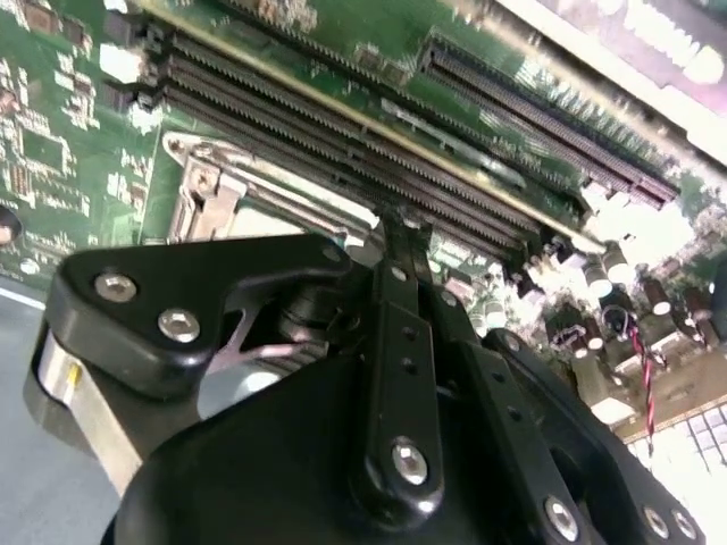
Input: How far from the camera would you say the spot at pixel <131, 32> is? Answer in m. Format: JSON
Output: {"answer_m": 0.113}
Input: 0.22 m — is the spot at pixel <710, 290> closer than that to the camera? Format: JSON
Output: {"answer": true}
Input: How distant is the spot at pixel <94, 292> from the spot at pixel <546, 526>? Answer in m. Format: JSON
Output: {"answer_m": 0.074}
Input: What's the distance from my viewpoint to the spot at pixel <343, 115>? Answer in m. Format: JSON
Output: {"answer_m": 0.138}
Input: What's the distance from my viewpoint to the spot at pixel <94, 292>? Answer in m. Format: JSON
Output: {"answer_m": 0.069}
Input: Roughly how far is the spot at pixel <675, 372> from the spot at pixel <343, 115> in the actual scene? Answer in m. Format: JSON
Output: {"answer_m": 0.165}
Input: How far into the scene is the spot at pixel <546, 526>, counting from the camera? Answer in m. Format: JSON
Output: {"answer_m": 0.061}
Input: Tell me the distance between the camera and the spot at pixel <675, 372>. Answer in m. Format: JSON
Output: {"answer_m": 0.180}
